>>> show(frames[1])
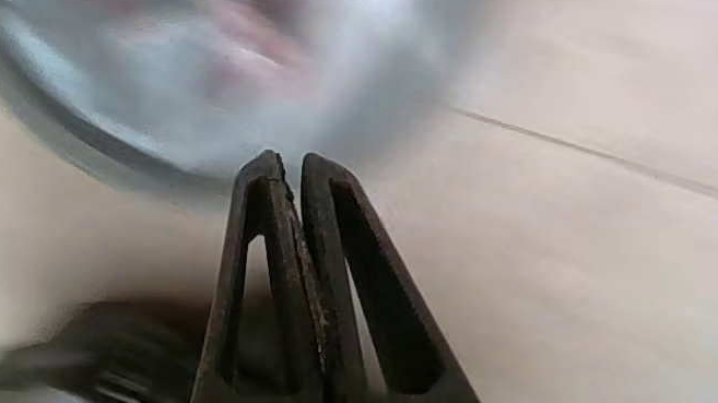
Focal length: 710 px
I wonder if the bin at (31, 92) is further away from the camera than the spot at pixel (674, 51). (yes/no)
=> No.
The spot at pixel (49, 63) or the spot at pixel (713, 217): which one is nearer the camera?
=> Going with the spot at pixel (49, 63).
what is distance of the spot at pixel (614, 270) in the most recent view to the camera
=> Estimated at 60cm.
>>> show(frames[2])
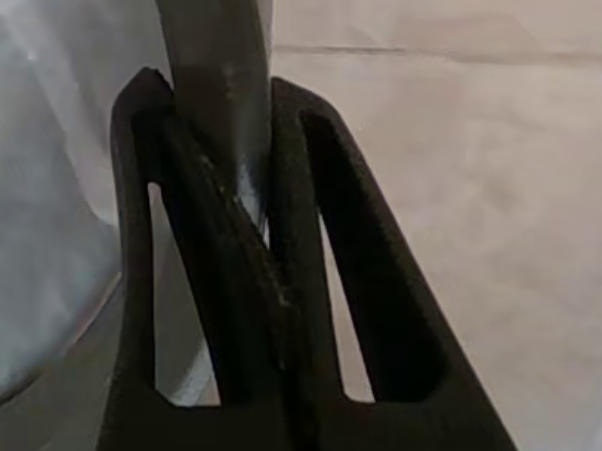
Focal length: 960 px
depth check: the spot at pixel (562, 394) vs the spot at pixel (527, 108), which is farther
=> It's the spot at pixel (562, 394).
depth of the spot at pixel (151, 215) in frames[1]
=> The camera is 70cm from the spot at pixel (151, 215) in frames[1].
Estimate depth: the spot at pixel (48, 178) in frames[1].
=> It's 74cm away.
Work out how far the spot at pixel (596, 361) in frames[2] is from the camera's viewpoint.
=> It's 63cm away.
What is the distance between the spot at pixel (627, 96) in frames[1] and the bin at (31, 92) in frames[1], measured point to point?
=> I'd say 40cm.
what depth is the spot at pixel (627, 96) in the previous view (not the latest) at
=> Around 53cm.
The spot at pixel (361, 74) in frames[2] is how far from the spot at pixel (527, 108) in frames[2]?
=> That's roughly 9cm.
